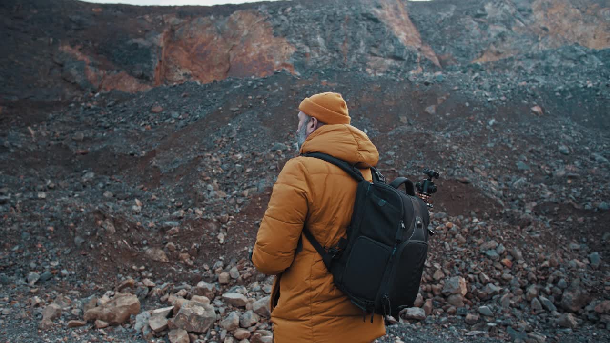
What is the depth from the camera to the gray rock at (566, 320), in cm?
422.3
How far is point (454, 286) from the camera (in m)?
4.79
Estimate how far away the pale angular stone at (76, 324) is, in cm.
394.5
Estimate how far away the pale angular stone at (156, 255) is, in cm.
574.2
